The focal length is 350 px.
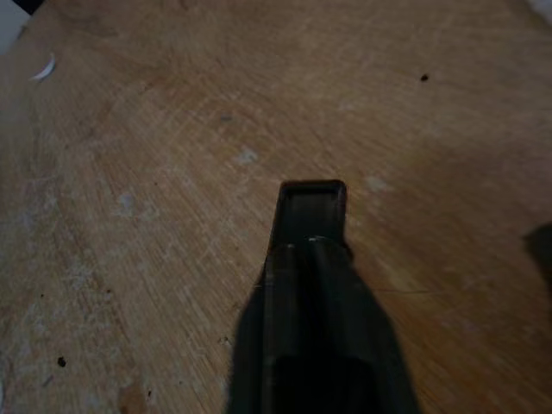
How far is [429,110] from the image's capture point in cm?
13.6

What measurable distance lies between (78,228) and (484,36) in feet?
0.672

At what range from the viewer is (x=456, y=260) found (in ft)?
0.341

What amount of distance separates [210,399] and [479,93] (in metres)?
0.142

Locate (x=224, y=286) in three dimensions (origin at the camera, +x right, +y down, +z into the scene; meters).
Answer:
(-0.019, 0.030, 0.125)

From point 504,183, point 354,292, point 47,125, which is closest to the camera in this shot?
point 354,292

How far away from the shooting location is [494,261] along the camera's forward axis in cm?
9.9

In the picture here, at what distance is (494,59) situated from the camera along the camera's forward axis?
133 mm

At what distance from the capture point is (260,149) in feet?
0.481

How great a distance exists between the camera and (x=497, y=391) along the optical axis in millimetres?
78

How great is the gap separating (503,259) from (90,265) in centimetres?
16.6

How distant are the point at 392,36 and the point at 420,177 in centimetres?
5.9

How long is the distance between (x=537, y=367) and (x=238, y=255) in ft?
0.300

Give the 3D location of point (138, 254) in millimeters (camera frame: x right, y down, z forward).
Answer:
(-61, 23, 152)

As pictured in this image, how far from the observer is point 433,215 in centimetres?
11.3

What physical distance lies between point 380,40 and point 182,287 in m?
0.126

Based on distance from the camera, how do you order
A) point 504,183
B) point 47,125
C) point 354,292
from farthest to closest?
point 47,125
point 504,183
point 354,292

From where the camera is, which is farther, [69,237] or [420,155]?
[69,237]

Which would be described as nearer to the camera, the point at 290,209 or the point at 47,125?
the point at 290,209

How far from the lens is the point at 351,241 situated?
0.125 metres

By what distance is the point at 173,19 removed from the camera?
0.248 meters

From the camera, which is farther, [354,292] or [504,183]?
[504,183]

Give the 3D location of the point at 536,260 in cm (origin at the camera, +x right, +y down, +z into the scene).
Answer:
(7.2, 1.6, 9.5)
